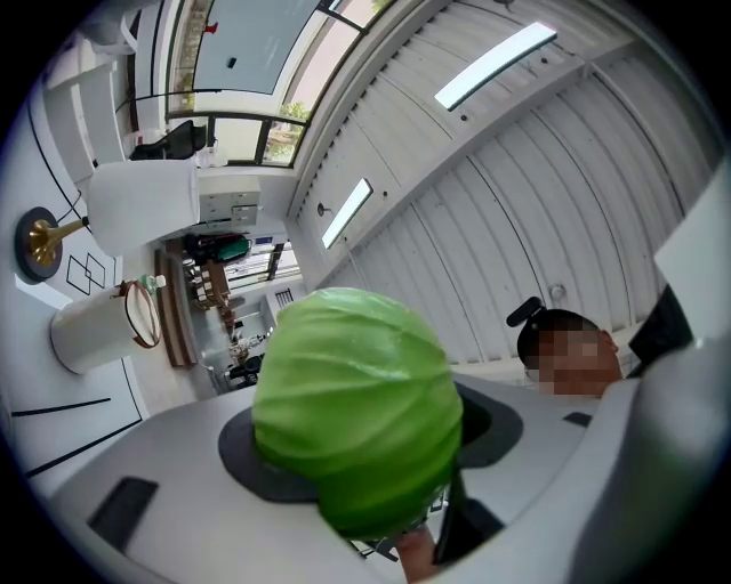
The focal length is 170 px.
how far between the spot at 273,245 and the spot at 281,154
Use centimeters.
312 centimetres

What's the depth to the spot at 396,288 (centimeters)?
216 centimetres

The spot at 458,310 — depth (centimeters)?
164 centimetres

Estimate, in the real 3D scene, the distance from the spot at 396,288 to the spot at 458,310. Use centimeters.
80 centimetres

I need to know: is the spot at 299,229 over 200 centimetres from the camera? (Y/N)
Y

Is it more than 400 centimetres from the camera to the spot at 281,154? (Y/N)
N

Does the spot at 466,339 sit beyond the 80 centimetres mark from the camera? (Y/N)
Y

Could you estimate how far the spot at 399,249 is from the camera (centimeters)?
198 centimetres

